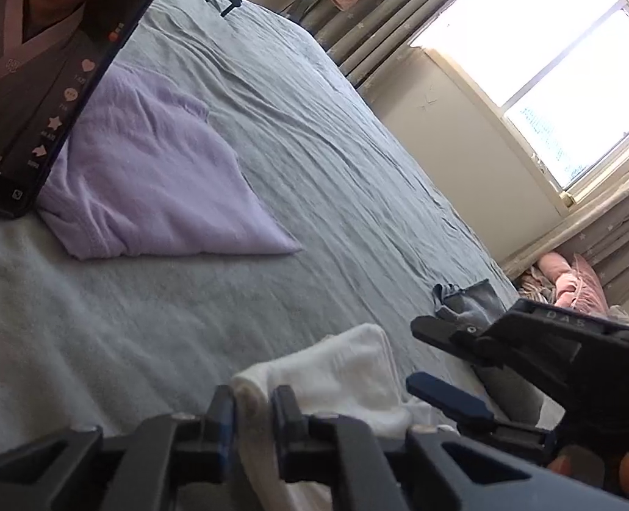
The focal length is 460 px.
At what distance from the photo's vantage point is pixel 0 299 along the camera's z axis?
0.136m

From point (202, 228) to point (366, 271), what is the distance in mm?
243

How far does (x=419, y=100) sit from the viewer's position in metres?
2.570

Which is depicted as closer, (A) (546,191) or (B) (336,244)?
(B) (336,244)

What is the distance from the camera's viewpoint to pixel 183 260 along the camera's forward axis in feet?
0.796

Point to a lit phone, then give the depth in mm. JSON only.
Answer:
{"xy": [46, 41], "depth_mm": 152}

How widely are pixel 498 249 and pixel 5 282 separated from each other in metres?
2.738

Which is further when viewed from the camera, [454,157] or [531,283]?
[454,157]

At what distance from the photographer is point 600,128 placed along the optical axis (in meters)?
2.413

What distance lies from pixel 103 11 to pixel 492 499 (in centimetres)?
21.0

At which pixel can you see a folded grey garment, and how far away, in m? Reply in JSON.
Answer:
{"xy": [467, 297], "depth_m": 0.615}

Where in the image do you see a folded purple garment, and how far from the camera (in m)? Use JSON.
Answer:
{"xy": [150, 182], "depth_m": 0.237}

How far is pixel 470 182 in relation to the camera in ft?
8.476

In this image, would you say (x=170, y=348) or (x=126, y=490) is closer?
(x=126, y=490)

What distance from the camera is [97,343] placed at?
16.0cm

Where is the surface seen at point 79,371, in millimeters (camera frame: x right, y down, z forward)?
(-83, 41, 144)

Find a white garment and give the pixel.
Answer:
(345, 371)

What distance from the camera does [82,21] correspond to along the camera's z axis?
157 mm

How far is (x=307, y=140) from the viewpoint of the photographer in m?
0.615

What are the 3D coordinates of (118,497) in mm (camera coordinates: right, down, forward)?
(-31, 39, 61)

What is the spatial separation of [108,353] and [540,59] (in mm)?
2946
